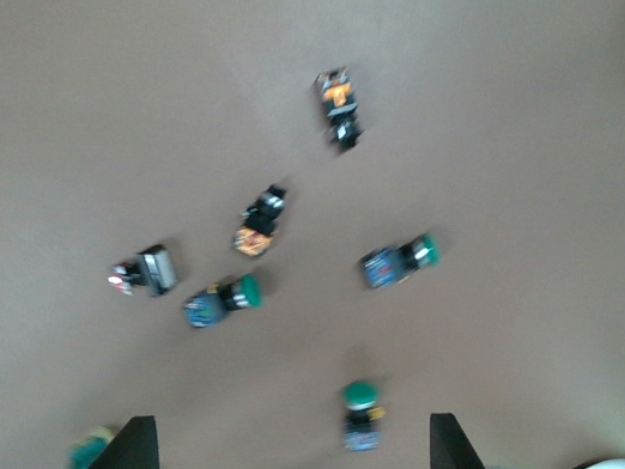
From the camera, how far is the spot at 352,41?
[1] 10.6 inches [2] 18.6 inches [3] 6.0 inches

2

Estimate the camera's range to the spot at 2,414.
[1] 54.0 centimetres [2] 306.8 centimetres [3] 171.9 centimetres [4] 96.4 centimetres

1

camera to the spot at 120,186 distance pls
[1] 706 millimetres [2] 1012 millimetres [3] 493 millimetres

3

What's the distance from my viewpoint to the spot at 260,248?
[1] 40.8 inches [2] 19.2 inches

2

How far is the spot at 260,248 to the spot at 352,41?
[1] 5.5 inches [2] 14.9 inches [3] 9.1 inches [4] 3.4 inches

3

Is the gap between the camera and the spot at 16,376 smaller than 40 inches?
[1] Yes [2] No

1

